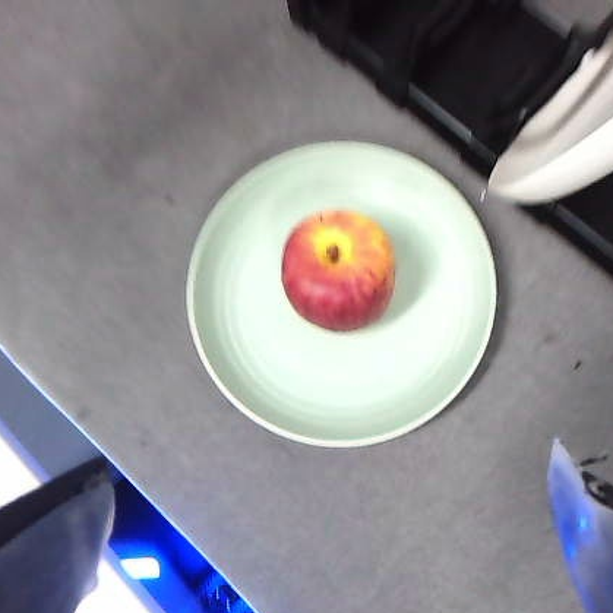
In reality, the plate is 7.8 inches wide.
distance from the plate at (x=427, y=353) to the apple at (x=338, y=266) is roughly 3.7 inches
